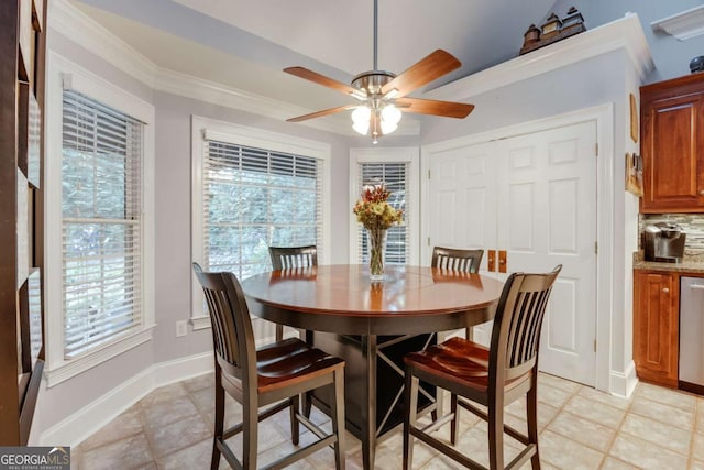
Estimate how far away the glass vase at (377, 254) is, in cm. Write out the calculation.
Edges: (377, 228), (377, 281)
Physical size ≈ 33.6 cm
Size in the image = 281 - 228 = 53 px
Focal length ≈ 330 px
Distance from the camera = focal length · physical size / size in the image = 330 · 33.6 / 53 = 209.2 cm
